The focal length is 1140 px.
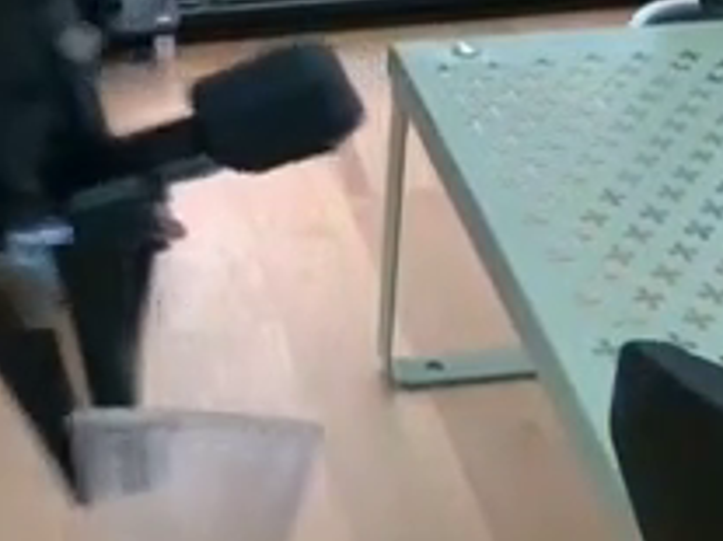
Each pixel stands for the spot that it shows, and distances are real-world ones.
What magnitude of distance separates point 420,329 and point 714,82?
0.155 metres

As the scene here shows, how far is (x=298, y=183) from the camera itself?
544mm

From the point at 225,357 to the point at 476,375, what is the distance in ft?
0.318

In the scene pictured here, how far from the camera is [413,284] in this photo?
19.33 inches

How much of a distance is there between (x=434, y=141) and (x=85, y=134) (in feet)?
0.339

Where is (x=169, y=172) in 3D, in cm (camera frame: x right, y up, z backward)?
(-5.3, 2.7, -30.4)

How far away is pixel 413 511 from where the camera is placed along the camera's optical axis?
1.302 ft

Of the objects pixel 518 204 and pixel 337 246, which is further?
pixel 337 246

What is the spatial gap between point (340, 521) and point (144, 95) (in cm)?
29.3

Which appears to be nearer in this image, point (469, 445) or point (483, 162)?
point (483, 162)

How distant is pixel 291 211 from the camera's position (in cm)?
52.5

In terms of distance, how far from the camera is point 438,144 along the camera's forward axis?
0.331 m

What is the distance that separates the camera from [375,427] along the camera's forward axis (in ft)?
1.397

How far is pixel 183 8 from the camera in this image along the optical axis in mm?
647

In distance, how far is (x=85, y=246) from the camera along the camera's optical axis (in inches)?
11.60

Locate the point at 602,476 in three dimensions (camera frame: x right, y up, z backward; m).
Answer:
(0.047, -0.041, -0.240)

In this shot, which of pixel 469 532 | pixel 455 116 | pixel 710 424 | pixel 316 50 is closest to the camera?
pixel 710 424

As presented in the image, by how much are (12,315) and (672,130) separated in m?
0.193

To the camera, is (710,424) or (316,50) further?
(316,50)

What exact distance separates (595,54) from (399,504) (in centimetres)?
16.3

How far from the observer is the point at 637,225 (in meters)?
0.300

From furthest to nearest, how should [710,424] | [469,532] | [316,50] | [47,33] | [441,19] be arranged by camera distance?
[441,19] → [469,532] → [316,50] → [47,33] → [710,424]

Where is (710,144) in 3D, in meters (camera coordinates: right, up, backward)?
(0.096, 0.036, -0.335)
